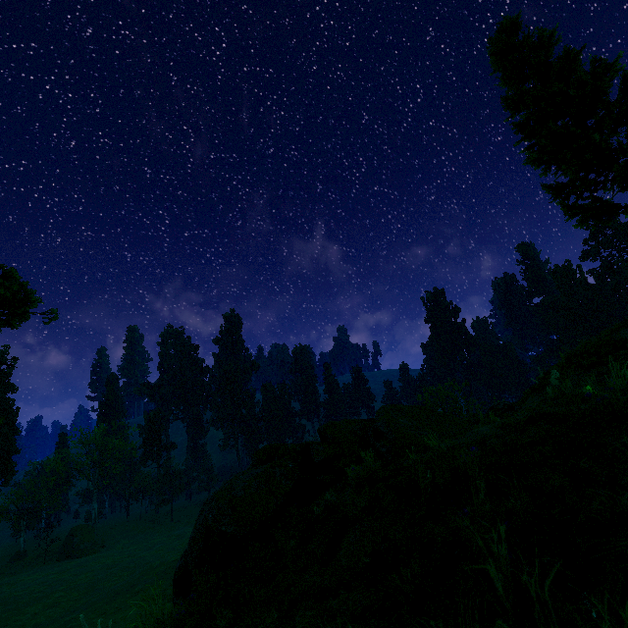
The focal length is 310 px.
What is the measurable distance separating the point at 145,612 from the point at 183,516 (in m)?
89.3

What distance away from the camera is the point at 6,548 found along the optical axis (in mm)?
70875

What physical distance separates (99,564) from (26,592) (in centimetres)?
941

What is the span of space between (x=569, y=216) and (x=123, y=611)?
155ft

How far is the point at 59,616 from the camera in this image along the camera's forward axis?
3269 cm

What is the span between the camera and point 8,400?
67.0 meters

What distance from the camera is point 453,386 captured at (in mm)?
46438

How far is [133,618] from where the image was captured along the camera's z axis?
1109 inches

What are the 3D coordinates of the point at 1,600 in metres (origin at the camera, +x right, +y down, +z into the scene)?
(-40.53, 37.09, 40.72)

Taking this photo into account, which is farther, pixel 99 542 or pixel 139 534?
pixel 139 534

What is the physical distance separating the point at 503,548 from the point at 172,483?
87460 mm

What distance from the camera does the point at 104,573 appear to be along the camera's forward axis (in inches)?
1778

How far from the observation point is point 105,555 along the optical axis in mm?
55344

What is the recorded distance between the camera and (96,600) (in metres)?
34.6

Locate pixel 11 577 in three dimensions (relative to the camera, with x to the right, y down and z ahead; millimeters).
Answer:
(-51607, 44916, 53531)

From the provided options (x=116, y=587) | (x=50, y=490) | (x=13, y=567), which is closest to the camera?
(x=116, y=587)

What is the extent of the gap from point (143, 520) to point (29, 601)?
118ft

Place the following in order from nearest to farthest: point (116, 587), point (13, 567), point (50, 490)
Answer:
point (116, 587)
point (13, 567)
point (50, 490)

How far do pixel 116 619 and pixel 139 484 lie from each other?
2112 inches

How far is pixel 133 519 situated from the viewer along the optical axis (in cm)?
7256

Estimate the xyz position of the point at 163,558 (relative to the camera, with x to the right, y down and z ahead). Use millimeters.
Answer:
(-20102, 32674, 41906)

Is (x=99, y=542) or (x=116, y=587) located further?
(x=99, y=542)

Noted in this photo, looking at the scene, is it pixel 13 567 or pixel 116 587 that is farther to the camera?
pixel 13 567
